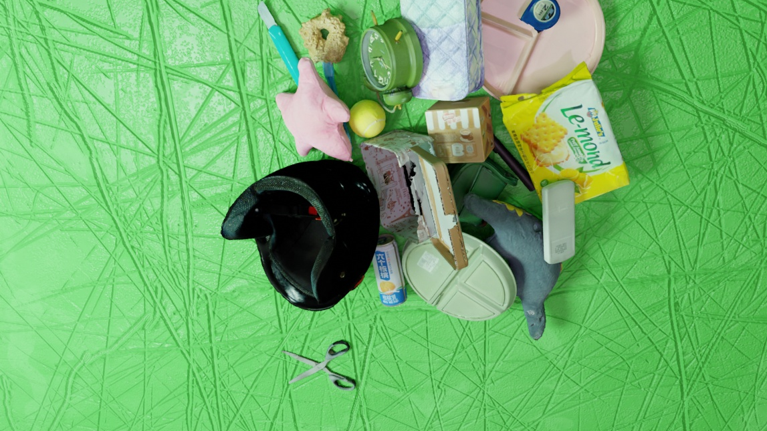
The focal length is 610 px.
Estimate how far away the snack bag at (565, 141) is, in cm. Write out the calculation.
Edges: (543, 89), (590, 199)
Actual size: about 20.3 cm
Apparent size = sqrt((590 - 543)^2 + (199 - 89)^2) = 120 px
Depth = focal length * actual size / apparent size = 610 * 20.3 / 120 = 103.2 cm
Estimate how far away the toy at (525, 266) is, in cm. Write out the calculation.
Edges: (466, 194), (540, 338)
Actual size: about 29.6 cm
Apparent size = sqrt((540 - 466)^2 + (338 - 194)^2) = 162 px
Depth = focal length * actual size / apparent size = 610 * 29.6 / 162 = 111.5 cm
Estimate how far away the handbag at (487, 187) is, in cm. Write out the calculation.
Edges: (451, 180), (518, 180)
Actual size: about 12.0 cm
Apparent size = 518 - 451 = 67 px
Depth = focal length * actual size / apparent size = 610 * 12.0 / 67 = 109.3 cm
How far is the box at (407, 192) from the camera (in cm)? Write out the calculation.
Edges: (417, 133), (455, 269)
Actual size: about 23.3 cm
Apparent size = sqrt((455 - 417)^2 + (269 - 133)^2) = 141 px
Depth = focal length * actual size / apparent size = 610 * 23.3 / 141 = 100.8 cm
